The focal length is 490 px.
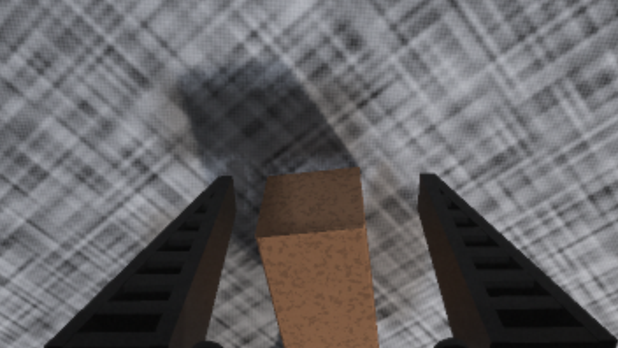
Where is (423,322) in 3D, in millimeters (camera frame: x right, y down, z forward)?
(52, 67, 224)

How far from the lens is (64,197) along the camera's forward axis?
0.643 ft

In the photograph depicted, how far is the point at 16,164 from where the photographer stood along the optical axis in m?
0.189

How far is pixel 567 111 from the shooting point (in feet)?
0.550

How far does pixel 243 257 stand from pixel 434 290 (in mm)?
83

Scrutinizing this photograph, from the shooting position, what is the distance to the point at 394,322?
22.5cm

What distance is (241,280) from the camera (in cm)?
21.5

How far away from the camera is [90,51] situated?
16.4cm

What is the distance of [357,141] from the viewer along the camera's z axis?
0.177 meters

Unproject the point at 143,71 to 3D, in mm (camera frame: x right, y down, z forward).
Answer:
(-56, -35, 167)

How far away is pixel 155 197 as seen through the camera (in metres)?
0.194
